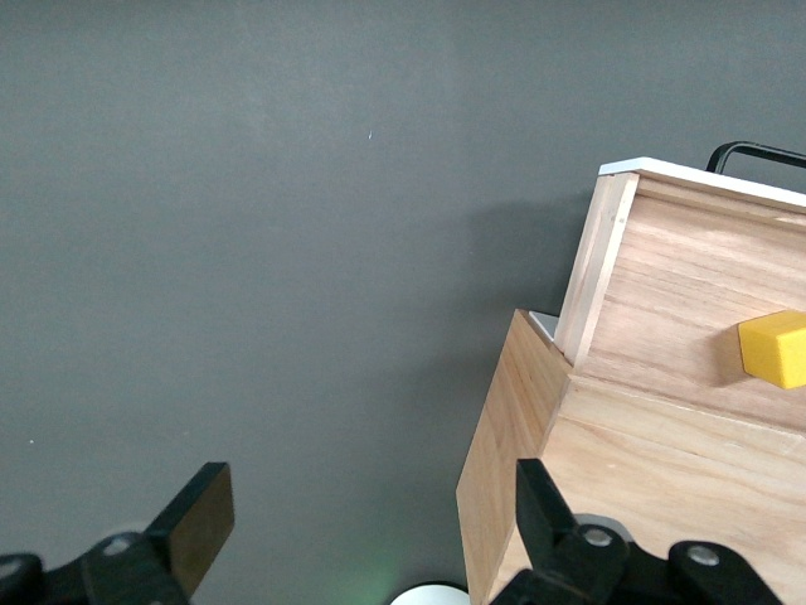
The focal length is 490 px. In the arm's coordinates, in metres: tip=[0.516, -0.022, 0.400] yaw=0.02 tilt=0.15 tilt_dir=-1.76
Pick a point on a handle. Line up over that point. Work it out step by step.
Handle: at (765, 151)
Where the gripper would land: (408, 279)
Error right in the picture ≈ 0.286 m
Error up in the picture ≈ 0.124 m
Picture right, in the arm's axes = (cos(yaw), sin(yaw)) = (cos(0.02), sin(0.02)) = (1.000, 0.020)
Picture up, in the arm's axes = (-sin(yaw), cos(yaw)) = (-0.020, 1.000)
Move = error right × picture right + error up × picture up = 0.286 × (1.000, 0.020) + 0.124 × (-0.020, 1.000) = (0.284, 0.130) m
New position = tip + move = (0.516, -0.022) + (0.284, 0.130) = (0.800, 0.108) m
Length of the move = √(0.284² + 0.130²) = 0.312 m
Already lined up (within 0.02 m)? 0.312 ≥ 0.02, so no
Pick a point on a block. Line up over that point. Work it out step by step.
Block: at (773, 339)
Where the gripper would land: (408, 279)
Error right in the picture ≈ 0.306 m
Error up in the picture ≈ -0.025 m
Picture right, in the arm's axes = (cos(yaw), sin(yaw)) = (cos(0.02), sin(0.02)) = (1.000, 0.020)
Picture up, in the arm's axes = (-sin(yaw), cos(yaw)) = (-0.020, 1.000)
Move = error right × picture right + error up × picture up = 0.306 × (1.000, 0.020) + (-0.025) × (-0.020, 1.000) = (0.306, -0.019) m
New position = tip + move = (0.516, -0.022) + (0.306, -0.019) = (0.822, -0.041) m
Length of the move = √(0.306² + (-0.019)²) = 0.307 m
Already lined up (within 0.02 m)? 0.307 ≥ 0.02, so no
